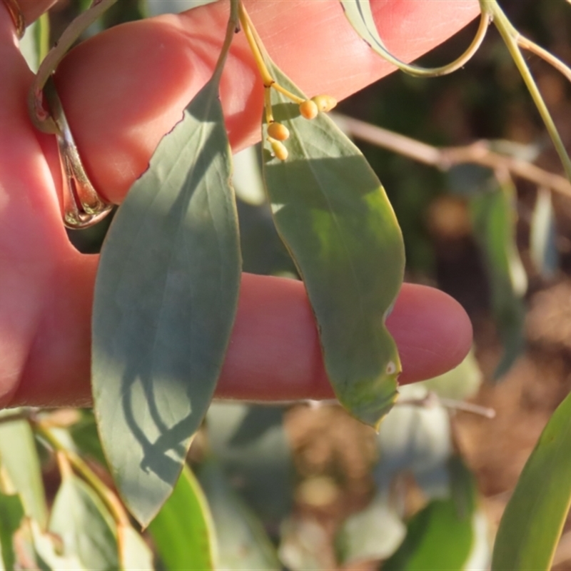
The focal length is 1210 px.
Teleop here, how wide is the eucalyptus leaf at pixel (167, 305) so I can set the jaws? Reply in plain English.

To fit around the eucalyptus leaf at pixel (167, 305), the fingers should spread 0.6 in.

Camera-wise, the cluster of buds at pixel (305, 112) or the green stem at pixel (86, 475), which is closer? Reply in plain English.

When the cluster of buds at pixel (305, 112) and the green stem at pixel (86, 475) are compared by distance to the camera, the closer is the cluster of buds.

What is the longest measurement of the eucalyptus leaf at pixel (167, 305)? Reply in plain English.

The overall length of the eucalyptus leaf at pixel (167, 305) works out to 2.0 in.

